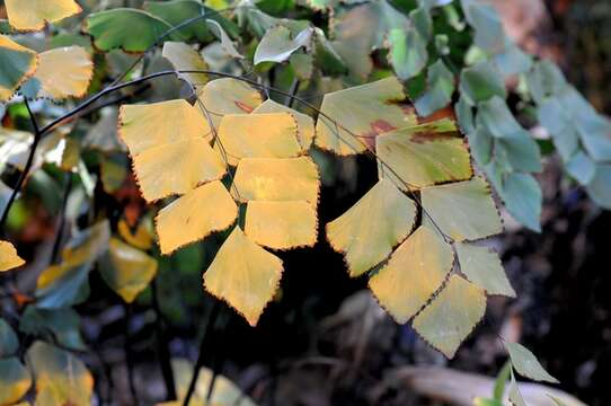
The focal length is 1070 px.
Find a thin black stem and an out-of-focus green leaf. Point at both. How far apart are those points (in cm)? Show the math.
Thin black stem: at (162, 345), depth ≈ 61.2 cm
Out-of-focus green leaf: at (125, 29), depth ≈ 51.2 cm
Gap in the image plane ≈ 16.4 cm
Depth gap = 61.2 - 51.2 = 10.0 cm
Total distance = sqrt(gap in the image plane^2 + depth gap^2) = sqrt(16.4^2 + 10.0^2) = 19.2 cm
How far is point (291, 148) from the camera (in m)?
0.44
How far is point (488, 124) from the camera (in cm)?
57.3
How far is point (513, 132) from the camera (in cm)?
57.7
